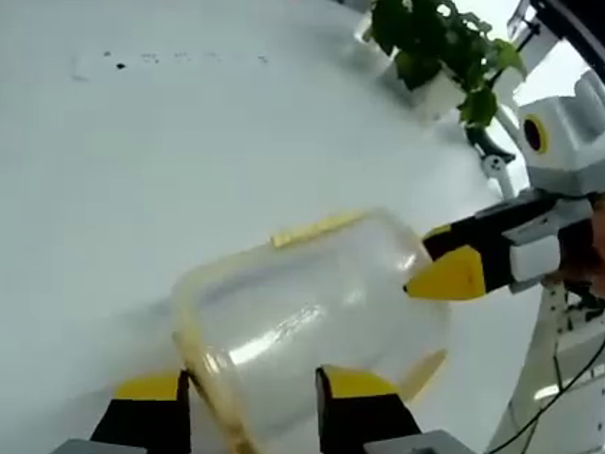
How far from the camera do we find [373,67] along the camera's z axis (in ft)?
2.081

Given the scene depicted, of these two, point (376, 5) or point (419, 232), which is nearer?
point (419, 232)

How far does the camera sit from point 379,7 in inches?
18.29

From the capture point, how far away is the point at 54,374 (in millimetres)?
117

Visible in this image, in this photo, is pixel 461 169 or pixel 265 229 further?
pixel 461 169

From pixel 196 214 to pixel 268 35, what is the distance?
41.1 centimetres

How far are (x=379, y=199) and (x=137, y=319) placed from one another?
28.3 cm

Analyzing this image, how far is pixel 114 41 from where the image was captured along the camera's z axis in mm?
279

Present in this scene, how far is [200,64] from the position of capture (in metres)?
0.326

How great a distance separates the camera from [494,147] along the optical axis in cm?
69.4

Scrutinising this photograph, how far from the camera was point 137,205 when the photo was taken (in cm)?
20.1

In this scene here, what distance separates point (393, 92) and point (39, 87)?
62.3cm

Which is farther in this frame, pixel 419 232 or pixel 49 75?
pixel 419 232

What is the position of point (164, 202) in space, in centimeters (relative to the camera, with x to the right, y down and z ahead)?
(-10.3, -1.9, 21.3)

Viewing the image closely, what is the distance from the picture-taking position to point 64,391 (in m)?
0.116

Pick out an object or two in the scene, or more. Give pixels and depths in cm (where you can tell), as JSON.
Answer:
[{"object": "yellow latch", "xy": [221, 394]}, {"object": "white table", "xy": [3, 170], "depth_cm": 14.8}]

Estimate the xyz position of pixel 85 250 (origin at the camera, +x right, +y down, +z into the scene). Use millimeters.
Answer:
(-142, 15, 165)

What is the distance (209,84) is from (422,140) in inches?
15.59
